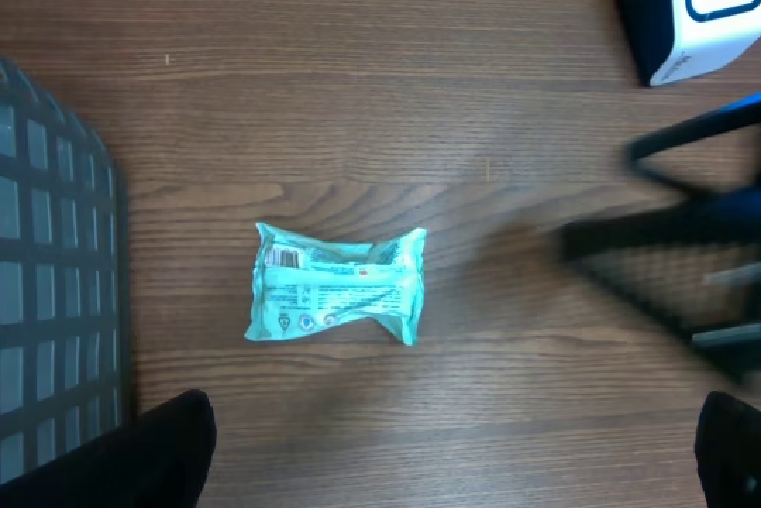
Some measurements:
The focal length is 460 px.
Along the gripper's pointing direction, the teal packet lies ahead of the fingertips by 20.7 centimeters.
To face the white barcode scanner head-on, the hand should translate 18.4 centimeters right and 7.1 centimeters up.
Measured from the fingertips, the white barcode label is 25.6 centimeters away.
